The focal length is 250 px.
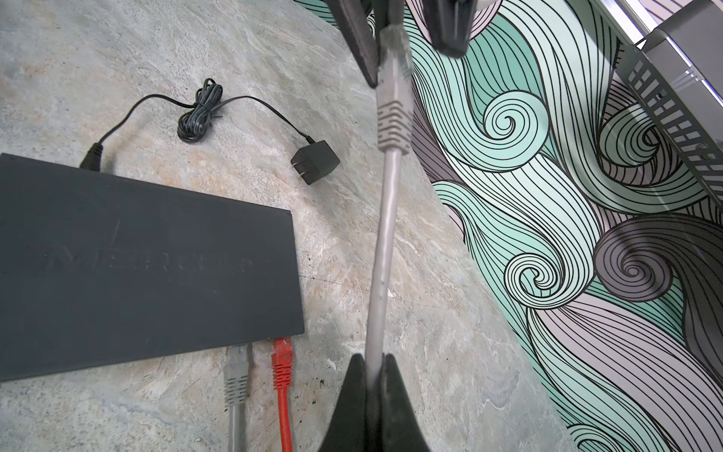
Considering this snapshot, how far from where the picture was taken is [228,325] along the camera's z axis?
0.162 m

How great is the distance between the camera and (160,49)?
0.251 m

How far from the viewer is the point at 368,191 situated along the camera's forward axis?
39.4 centimetres

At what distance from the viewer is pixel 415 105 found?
0.623 metres

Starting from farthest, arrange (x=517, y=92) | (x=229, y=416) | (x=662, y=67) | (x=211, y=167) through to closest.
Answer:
(x=517, y=92) → (x=662, y=67) → (x=211, y=167) → (x=229, y=416)

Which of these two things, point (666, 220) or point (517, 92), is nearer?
point (666, 220)

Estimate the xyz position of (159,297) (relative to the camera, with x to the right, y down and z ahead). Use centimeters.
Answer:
(-12.2, 4.0, 14.5)

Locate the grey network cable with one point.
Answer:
[385,219]

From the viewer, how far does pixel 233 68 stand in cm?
31.0

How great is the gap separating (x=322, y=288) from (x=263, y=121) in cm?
19.9

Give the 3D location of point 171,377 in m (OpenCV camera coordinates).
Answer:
(-0.120, 0.087, 0.152)

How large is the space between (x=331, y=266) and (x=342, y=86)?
369mm

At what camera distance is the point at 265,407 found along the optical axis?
177 mm

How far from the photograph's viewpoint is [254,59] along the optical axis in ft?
1.137

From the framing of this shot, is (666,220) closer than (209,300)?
No

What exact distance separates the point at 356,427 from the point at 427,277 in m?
0.351

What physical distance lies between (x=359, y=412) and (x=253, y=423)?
150 mm

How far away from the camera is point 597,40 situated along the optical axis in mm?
415

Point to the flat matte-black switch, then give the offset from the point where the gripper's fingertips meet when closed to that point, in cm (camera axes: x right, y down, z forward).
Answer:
[149,251], offset (-13.2, -3.4, 5.8)
